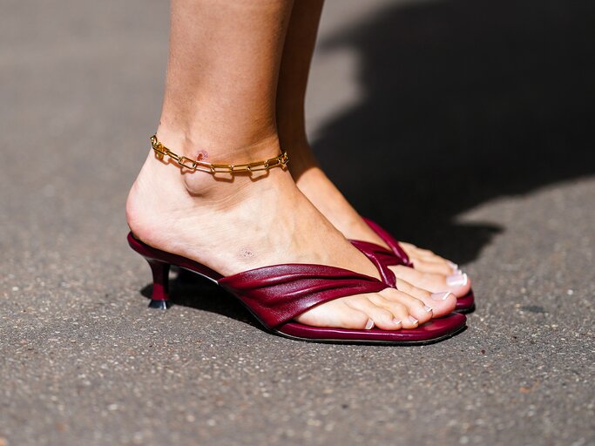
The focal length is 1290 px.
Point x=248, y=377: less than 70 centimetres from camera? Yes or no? No
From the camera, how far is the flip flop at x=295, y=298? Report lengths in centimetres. Around 91.2 centimetres
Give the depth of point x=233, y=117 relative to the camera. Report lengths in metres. Around 0.904 metres
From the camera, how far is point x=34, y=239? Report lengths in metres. Around 1.157 metres
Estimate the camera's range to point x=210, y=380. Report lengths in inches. Around 33.6 inches
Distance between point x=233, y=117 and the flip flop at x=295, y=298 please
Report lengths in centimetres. Around 13.5 centimetres
